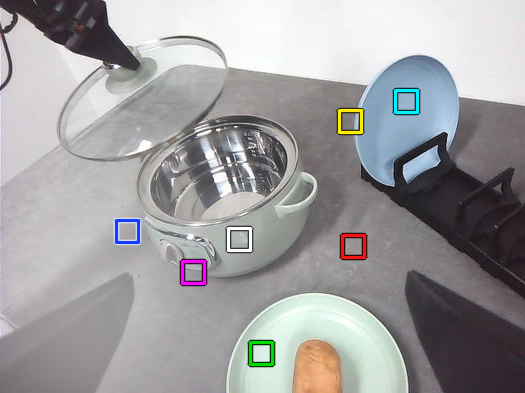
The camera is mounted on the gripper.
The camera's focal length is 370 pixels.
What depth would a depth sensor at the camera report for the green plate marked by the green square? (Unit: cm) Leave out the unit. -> 45.9
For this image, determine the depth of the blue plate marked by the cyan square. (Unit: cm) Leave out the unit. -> 58.2
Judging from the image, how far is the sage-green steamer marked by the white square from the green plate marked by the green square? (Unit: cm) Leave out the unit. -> 14.2
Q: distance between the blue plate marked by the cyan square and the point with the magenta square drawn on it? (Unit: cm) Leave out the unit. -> 42.4
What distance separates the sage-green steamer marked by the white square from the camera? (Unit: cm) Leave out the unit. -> 47.6
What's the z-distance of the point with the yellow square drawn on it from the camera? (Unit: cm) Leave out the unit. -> 77.8
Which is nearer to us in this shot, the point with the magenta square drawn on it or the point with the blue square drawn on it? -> point with the magenta square drawn on it
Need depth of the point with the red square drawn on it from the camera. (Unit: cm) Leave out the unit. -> 55.7
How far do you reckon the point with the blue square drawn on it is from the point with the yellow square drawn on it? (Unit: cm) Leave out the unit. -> 49.2
